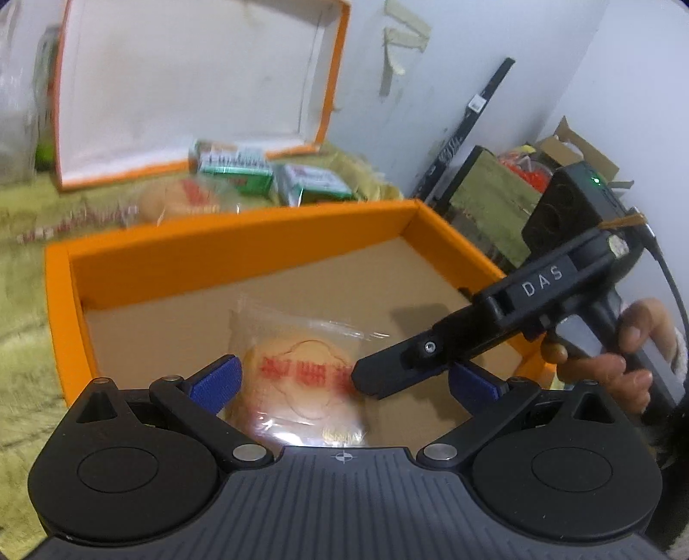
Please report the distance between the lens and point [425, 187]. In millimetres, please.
1011 millimetres

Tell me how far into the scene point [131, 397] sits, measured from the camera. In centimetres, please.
7.9 centimetres

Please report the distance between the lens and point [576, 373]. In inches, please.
6.1 inches

